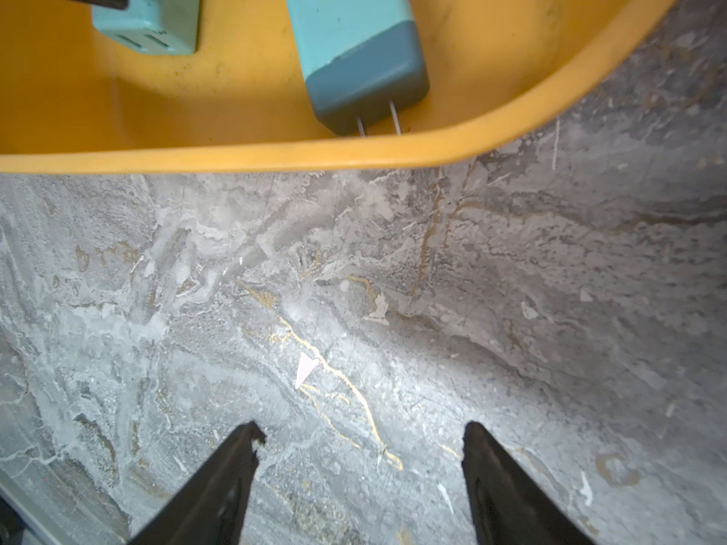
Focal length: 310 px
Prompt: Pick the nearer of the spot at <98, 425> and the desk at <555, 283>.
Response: The desk at <555, 283>

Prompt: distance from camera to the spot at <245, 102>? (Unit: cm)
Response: 14.8 cm

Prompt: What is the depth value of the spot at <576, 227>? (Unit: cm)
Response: 11.0 cm

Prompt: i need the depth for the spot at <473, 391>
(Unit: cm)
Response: 12.8 cm

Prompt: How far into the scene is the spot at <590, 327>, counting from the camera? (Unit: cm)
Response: 11.2 cm

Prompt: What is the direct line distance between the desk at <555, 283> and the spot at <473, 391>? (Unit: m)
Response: 0.052 m

